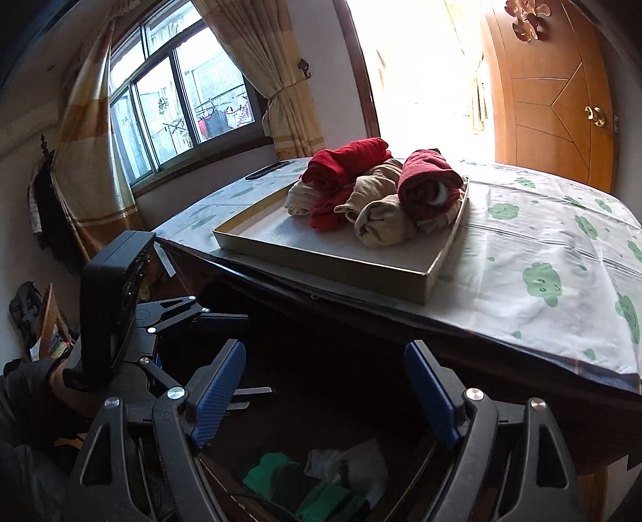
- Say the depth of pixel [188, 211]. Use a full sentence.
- Along the camera's viewing axis, pixel [188, 211] is 63.1 cm out.
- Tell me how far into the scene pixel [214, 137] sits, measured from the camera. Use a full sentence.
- Pixel [214, 137] appears at a camera distance of 129.6 cm.
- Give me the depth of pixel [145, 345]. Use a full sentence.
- From the lens, pixel [145, 345] is about 11.5 cm away.
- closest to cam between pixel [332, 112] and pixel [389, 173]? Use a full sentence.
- Between pixel [332, 112] and pixel [389, 173], the one that comes first in depth is pixel [389, 173].
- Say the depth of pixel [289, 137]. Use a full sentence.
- Along the camera's viewing axis, pixel [289, 137] is 111.0 cm out.
